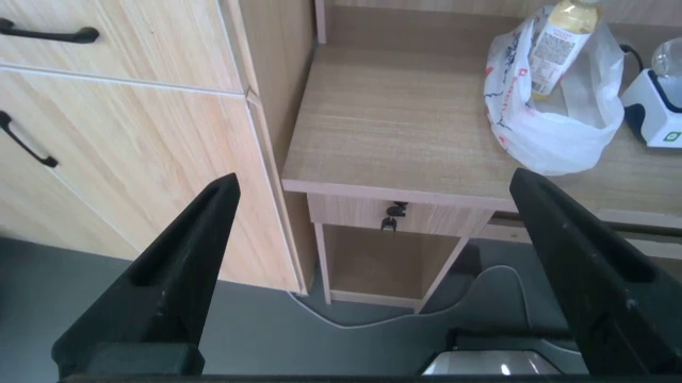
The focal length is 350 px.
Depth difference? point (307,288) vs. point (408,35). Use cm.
37.5 centimeters.
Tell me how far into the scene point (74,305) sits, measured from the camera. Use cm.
115.2 centimeters.
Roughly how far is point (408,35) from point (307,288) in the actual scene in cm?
74.8 centimeters.
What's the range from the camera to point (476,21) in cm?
73.7 centimeters.
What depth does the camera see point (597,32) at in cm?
60.7 centimeters.
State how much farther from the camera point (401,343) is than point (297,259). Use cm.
19.2 centimeters.
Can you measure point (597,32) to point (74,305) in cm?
155.3 centimeters.
